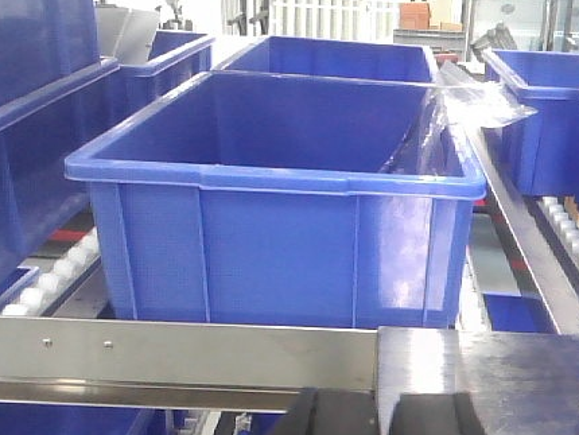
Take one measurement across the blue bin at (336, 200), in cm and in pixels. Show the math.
Physical size ≈ 31.9 cm
Endpoints: (91, 191), (470, 206)
Size in the image = √((470 - 91)² + (206 - 191)²) = 379 px
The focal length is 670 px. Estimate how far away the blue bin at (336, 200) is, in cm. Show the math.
Depth = focal length × physical size / size in the image = 670 × 31.9 / 379 = 56.4 cm
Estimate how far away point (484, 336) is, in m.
0.57
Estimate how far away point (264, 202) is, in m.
0.56
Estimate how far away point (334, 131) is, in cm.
98.1
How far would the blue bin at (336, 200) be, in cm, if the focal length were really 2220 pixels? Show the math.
Depth = focal length × physical size / size in the image = 2220 × 31.9 / 379 = 186.9 cm
